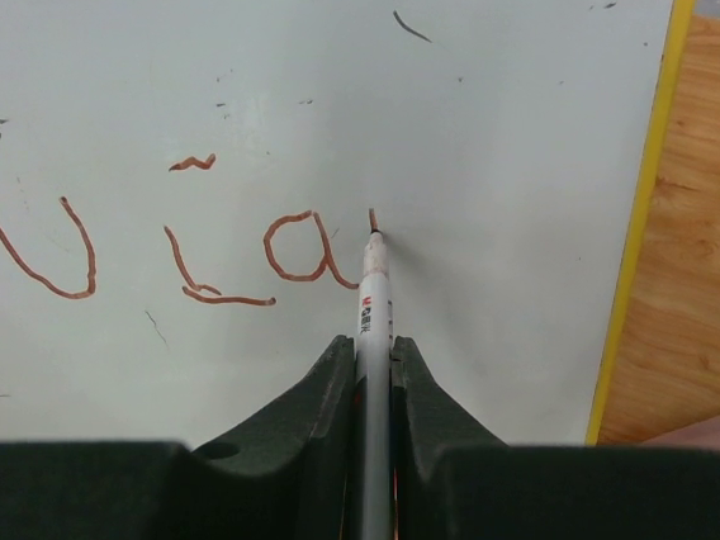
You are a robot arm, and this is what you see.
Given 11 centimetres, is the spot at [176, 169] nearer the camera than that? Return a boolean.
False

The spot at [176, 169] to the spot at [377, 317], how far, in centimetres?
Approximately 9 centimetres.

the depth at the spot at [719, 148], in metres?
0.36 metres from the camera.

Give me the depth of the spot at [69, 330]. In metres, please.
It's about 0.23 metres away.

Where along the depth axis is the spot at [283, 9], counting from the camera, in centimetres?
I'd estimate 15 centimetres.

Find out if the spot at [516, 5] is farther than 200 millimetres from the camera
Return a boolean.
False

